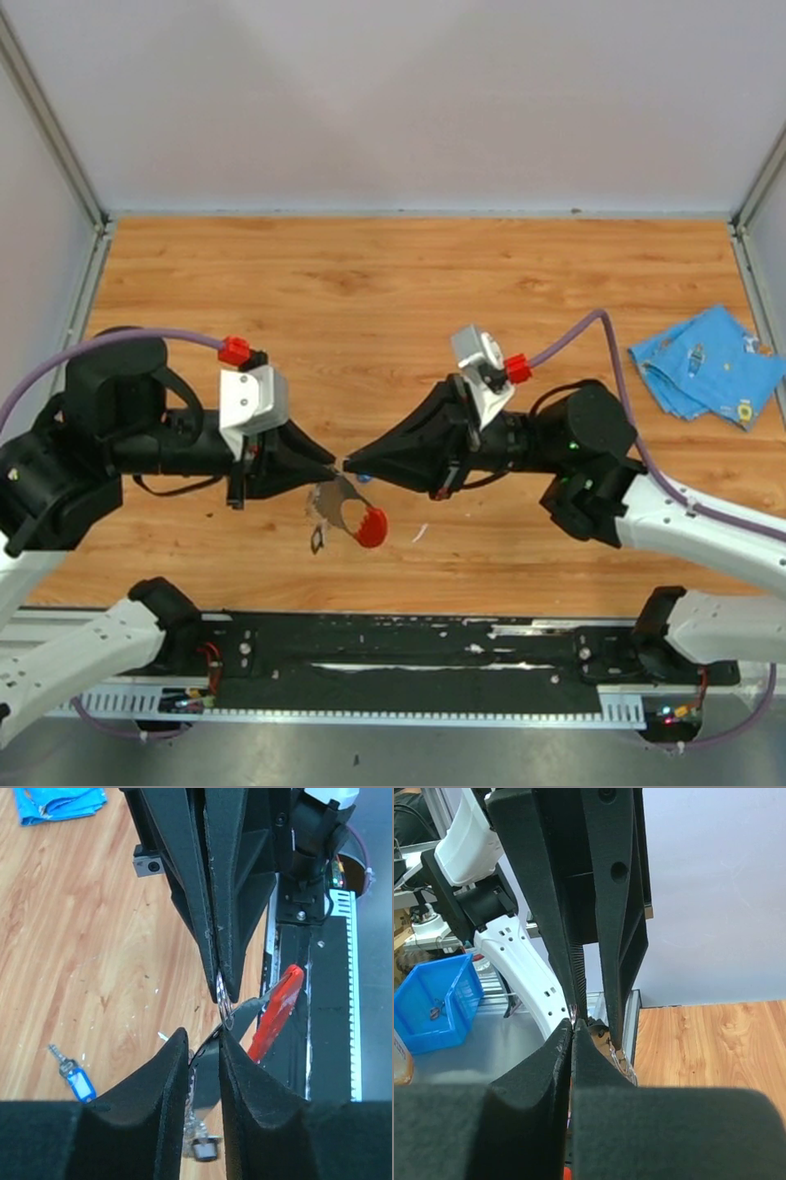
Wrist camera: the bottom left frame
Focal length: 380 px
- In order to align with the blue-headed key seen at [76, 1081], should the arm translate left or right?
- left
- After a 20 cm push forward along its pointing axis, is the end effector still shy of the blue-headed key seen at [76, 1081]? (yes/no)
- no
